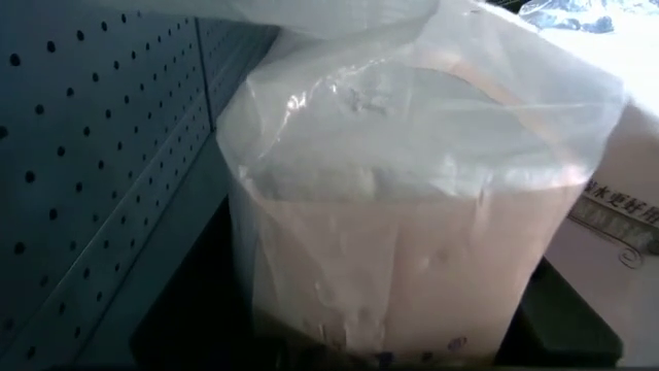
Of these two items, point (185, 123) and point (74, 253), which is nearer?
point (74, 253)

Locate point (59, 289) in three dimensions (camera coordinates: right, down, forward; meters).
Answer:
(-0.149, 0.057, 0.187)

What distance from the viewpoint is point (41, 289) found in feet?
0.574

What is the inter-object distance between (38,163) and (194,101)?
0.764 ft

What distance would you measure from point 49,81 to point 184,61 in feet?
0.654

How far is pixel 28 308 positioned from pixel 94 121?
0.116 meters

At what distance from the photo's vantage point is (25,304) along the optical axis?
16.6cm

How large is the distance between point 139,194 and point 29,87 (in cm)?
11.5

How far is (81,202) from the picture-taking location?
20.7 cm

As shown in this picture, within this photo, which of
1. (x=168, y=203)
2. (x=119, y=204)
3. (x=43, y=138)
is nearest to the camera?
(x=43, y=138)

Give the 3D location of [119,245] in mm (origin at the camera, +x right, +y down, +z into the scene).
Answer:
(-150, 43, 243)

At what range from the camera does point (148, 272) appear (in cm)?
25.9

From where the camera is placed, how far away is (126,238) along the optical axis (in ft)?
0.823

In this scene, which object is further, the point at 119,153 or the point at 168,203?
the point at 168,203

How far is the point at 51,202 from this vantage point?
0.183 metres

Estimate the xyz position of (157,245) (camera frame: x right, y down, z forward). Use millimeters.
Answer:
(-142, 50, 281)

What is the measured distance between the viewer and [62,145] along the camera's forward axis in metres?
0.192

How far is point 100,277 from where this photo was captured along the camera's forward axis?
221 mm

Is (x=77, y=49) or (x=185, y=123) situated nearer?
(x=77, y=49)

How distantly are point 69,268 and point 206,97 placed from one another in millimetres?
287

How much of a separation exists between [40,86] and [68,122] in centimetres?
2.4

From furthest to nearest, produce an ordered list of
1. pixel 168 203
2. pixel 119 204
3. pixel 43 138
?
pixel 168 203 > pixel 119 204 > pixel 43 138

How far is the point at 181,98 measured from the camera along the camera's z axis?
1.181ft
